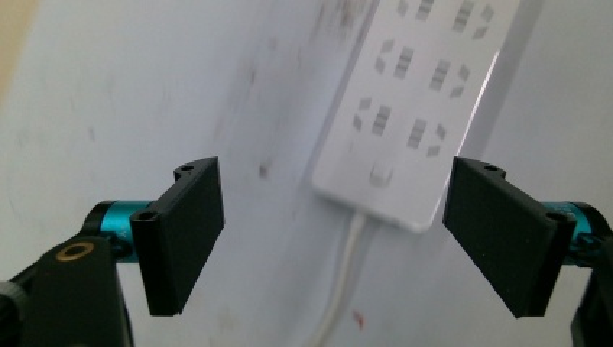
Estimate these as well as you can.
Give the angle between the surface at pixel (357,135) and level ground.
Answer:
Around 1 deg
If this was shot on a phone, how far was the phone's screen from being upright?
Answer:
Around 83 deg
